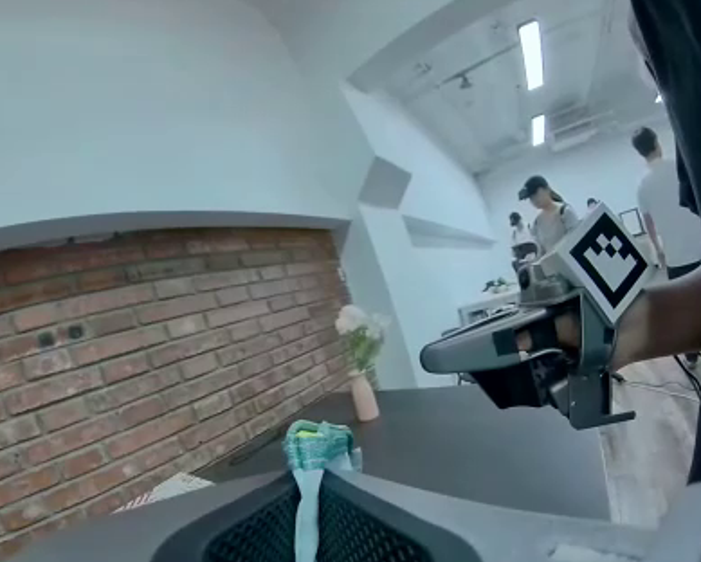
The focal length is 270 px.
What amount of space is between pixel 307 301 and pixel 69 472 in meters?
0.916

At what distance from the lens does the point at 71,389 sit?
380 millimetres

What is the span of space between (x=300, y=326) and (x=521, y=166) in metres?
5.102

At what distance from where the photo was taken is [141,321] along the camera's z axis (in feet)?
1.855

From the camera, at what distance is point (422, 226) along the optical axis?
206.1cm

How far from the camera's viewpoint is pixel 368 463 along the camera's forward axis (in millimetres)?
440

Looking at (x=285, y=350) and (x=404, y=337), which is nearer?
(x=285, y=350)

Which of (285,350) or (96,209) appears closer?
(96,209)

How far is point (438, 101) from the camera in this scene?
9.324 ft

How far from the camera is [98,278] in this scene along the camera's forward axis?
51.2 cm

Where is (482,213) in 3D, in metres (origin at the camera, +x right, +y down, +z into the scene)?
(2.064, -1.096, 4.215)

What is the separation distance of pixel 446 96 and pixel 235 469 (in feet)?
11.837

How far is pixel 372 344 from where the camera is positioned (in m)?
0.661

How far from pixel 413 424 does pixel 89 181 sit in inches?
36.89

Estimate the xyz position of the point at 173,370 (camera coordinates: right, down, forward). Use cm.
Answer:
(-45.6, 22.1, 58.6)

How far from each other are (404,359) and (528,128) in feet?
15.001

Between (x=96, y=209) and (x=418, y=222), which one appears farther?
(x=418, y=222)

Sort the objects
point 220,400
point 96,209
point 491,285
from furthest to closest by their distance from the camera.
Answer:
1. point 491,285
2. point 220,400
3. point 96,209

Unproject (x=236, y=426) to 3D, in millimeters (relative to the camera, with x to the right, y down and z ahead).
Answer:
(-320, 411, 658)

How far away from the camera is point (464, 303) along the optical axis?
106.20 inches

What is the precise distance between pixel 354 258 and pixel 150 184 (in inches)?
33.73

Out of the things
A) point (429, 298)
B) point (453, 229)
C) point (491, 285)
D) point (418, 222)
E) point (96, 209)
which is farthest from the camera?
point (491, 285)

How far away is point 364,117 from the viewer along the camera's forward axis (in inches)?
47.39
